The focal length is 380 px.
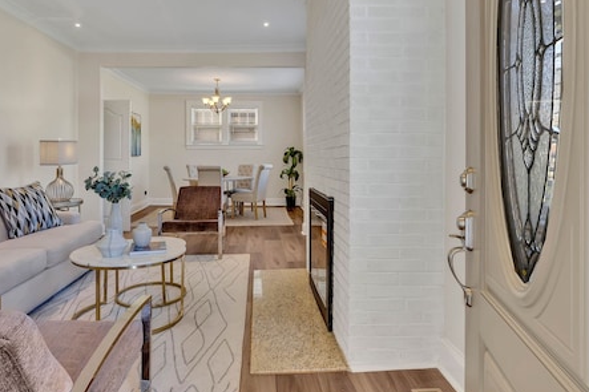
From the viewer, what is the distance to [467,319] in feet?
3.35

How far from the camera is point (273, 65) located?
17.8 ft

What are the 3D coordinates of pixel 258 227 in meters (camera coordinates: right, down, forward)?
(-0.60, 0.50, 6.15)

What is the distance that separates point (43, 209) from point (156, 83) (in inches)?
175

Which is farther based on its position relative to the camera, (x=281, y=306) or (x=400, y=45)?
(x=281, y=306)

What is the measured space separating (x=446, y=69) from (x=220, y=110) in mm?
5650

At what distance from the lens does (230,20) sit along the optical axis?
168 inches

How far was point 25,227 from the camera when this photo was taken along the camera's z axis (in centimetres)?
327

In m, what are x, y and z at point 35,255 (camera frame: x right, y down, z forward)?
(-1.90, 0.43, 2.71)

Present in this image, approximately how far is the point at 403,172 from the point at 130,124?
222 inches

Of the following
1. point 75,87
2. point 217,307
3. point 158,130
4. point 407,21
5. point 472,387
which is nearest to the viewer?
point 472,387

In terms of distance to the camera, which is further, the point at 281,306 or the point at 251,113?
the point at 251,113

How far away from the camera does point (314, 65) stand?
3297mm

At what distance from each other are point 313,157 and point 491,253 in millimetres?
2638

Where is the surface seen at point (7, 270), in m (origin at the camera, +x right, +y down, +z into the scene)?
(-1.89, 0.48, 2.43)

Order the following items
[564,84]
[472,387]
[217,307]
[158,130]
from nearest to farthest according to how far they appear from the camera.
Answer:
1. [564,84]
2. [472,387]
3. [217,307]
4. [158,130]

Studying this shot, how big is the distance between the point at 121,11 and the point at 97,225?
7.71ft

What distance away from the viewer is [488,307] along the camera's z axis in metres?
0.86

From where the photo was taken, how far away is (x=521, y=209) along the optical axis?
767mm

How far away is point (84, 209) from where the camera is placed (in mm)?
5301

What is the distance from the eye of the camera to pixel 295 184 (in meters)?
8.39

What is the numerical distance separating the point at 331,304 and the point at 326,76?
159 cm

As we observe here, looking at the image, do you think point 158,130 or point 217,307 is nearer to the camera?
point 217,307
